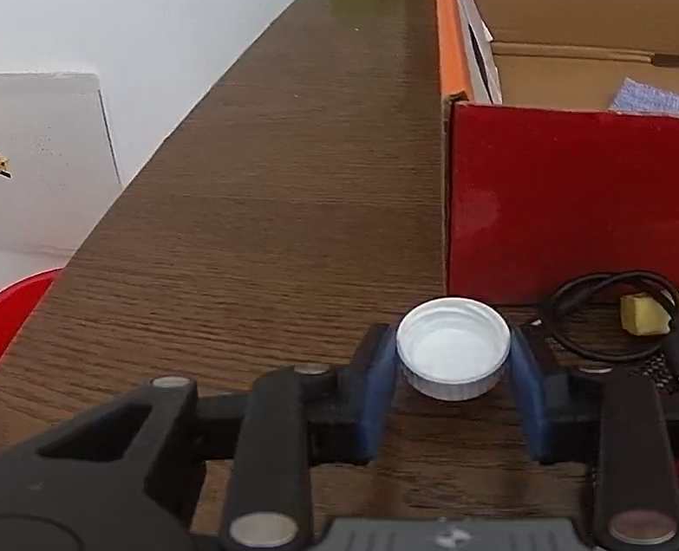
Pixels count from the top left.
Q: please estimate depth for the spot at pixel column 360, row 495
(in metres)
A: About 0.156 m
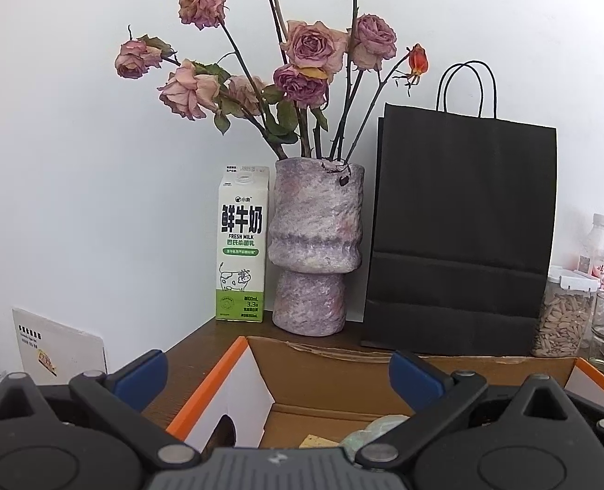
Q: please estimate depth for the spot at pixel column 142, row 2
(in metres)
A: About 0.584 m
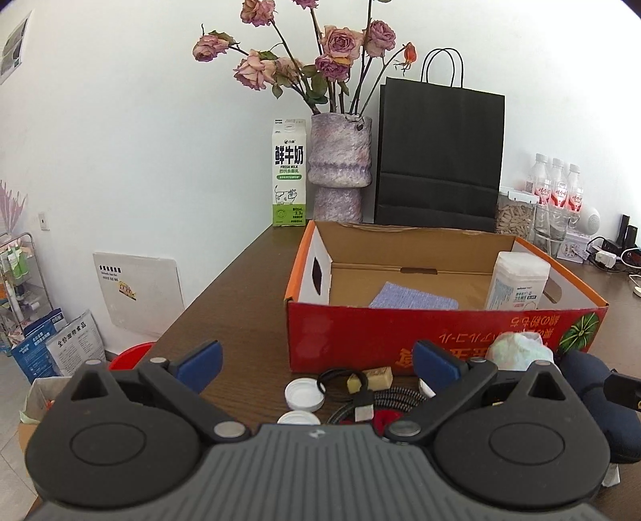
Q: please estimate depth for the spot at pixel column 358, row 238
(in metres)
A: About 0.421 m
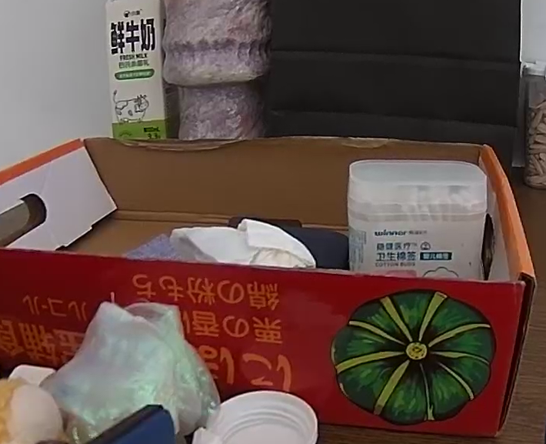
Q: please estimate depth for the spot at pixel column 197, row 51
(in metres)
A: About 0.599 m
